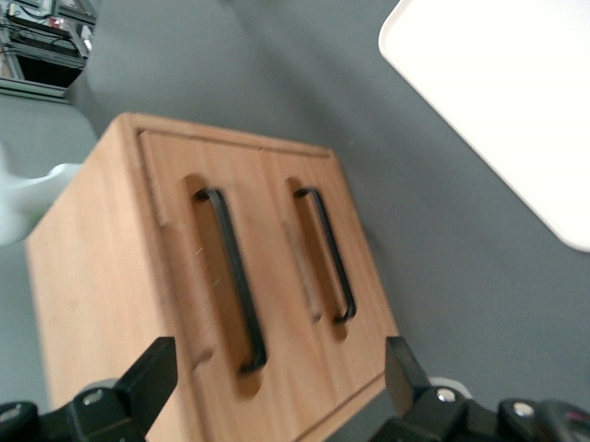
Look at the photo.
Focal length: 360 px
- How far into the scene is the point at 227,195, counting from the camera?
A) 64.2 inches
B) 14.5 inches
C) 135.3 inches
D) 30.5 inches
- B) 14.5 inches
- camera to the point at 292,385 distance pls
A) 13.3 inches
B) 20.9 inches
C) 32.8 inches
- A) 13.3 inches
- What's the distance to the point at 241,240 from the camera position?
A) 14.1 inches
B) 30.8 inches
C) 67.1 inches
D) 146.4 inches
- A) 14.1 inches
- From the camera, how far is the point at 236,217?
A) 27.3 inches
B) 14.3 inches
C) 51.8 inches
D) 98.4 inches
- B) 14.3 inches
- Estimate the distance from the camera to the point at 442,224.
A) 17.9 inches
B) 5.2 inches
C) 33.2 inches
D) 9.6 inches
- A) 17.9 inches
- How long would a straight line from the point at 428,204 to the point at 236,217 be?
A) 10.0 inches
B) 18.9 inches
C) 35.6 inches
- A) 10.0 inches
